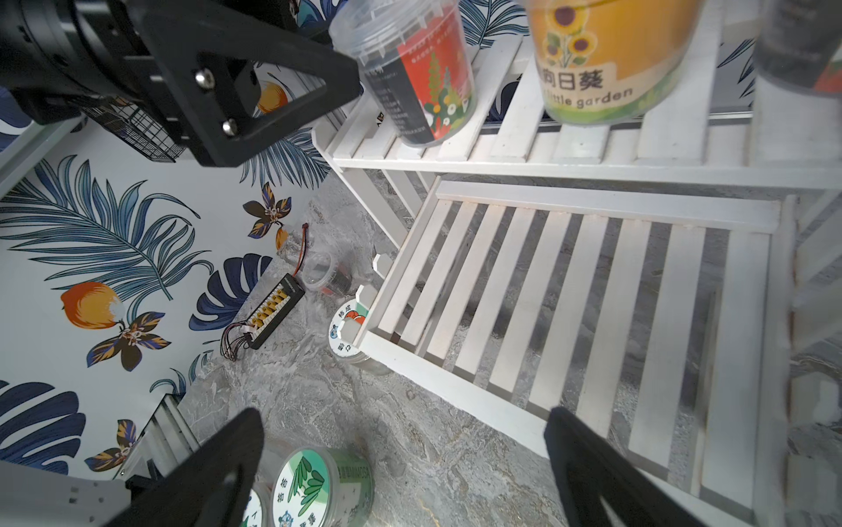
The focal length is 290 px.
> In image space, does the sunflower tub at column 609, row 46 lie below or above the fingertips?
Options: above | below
above
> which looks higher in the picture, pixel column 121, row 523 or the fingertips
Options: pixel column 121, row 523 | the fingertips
the fingertips
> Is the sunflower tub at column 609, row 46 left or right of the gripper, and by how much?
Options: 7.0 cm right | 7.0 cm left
7.0 cm right
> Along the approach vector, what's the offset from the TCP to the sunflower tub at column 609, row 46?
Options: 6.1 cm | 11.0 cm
6.1 cm
